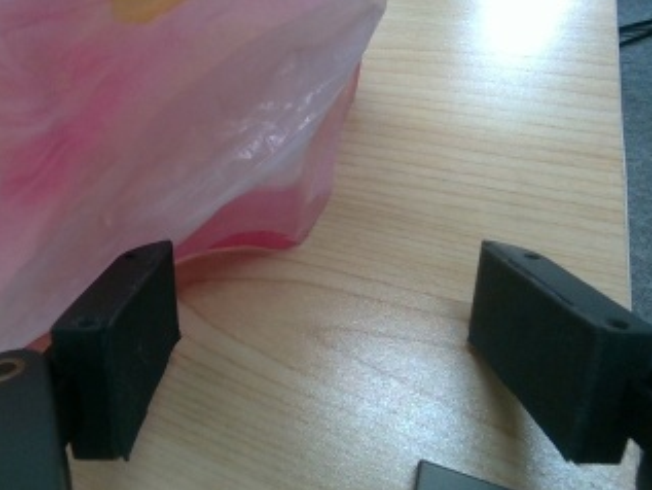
extra camera distance pixel 459,464 compared to pixel 73,386 ... 31 millimetres
pixel 219,318 depth from viewpoint ... 112 millimetres
measured depth of pixel 523,369 ... 78 millimetres
